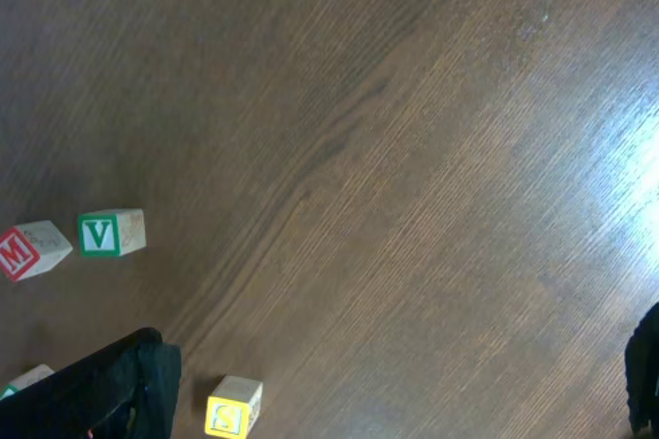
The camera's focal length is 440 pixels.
Query: If the gripper shifted slightly right, as seen from its camera, would its distance to the red-faced cube @ column 32, row 246 become smaller or larger?
Result: larger
Query: If the photo were cut along a vertical line running between the red-faced cube @ column 32, row 246 and the small block @ column 236, row 398, which piece would hold the red-faced cube @ column 32, row 246, the right or left one?
Result: left
Query: Listing them left to right as the camera sees them, which should I name first, the green-faced cube @ column 110, row 228 or the small block @ column 236, row 398?
Result: the green-faced cube
Query: Where would the green-faced cube @ column 110, row 228 land, bottom or top, once the image is given a quarter-turn counterclockwise?
Result: bottom
